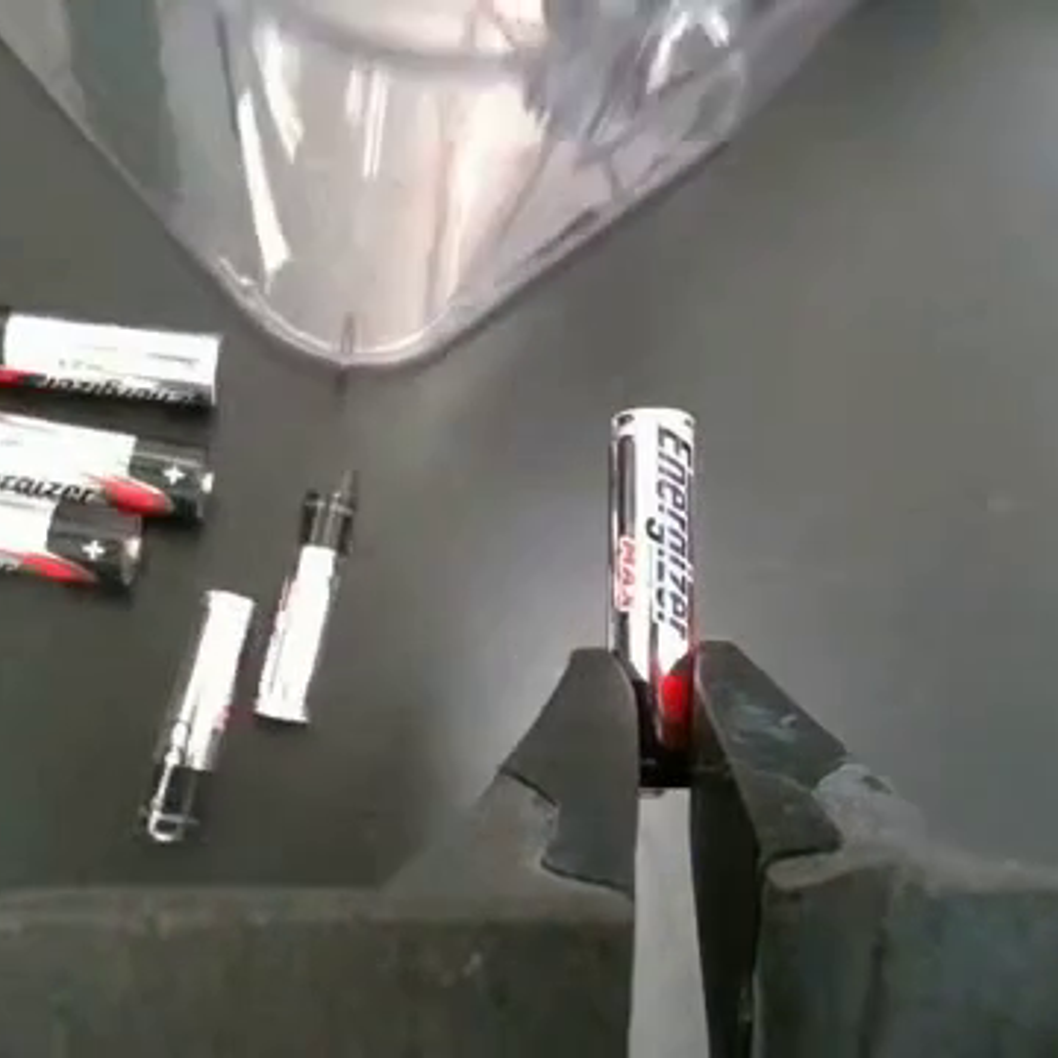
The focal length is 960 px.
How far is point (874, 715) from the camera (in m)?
0.207
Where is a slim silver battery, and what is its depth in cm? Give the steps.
Position in the image: (207, 677)
Endpoints: (163, 842), (229, 595)
Span in the image = sqrt((229 - 163)^2 + (842 - 595)^2) = 256 px
Physical span ≈ 4.5 cm
Distance = focal length * physical span / span in the image = 960 * 4.5 / 256 = 16.9 cm
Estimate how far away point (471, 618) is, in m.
0.191
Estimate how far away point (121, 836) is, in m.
0.165
